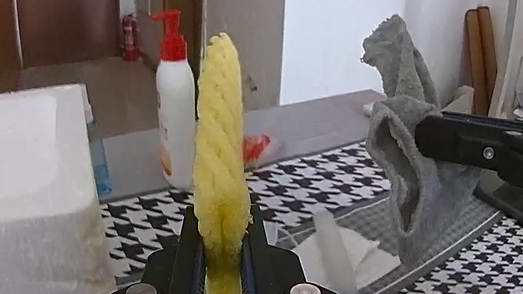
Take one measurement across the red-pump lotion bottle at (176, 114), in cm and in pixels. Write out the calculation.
Real size ≈ 20.0 cm
Opposite edges: (172, 9), (179, 189)
Size in pixels = √((179 − 172)² + (189 − 9)²) = 180 px
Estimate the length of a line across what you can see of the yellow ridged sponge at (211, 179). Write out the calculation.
Real size ≈ 1.4 cm
Opposite edges: (193, 181), (245, 177)
Size in pixels = √((245 − 193)² + (181 − 177)²) = 52 px
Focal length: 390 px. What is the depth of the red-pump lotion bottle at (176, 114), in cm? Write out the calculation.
Distance from the camera = focal length × real size ÷ size in pixels = 390 × 20.0 ÷ 180 = 43.3 cm
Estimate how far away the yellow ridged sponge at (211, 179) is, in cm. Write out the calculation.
Distance from the camera = focal length × real size ÷ size in pixels = 390 × 1.4 ÷ 52 = 10.5 cm
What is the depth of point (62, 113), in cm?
24.1
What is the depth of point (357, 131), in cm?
59.0
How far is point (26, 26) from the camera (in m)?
3.349
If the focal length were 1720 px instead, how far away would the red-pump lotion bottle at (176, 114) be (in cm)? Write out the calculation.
Distance from the camera = focal length × real size ÷ size in pixels = 1720 × 20.0 ÷ 180 = 191.1 cm
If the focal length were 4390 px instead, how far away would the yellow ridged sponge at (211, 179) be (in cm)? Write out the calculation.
Distance from the camera = focal length × real size ÷ size in pixels = 4390 × 1.4 ÷ 52 = 118.2 cm
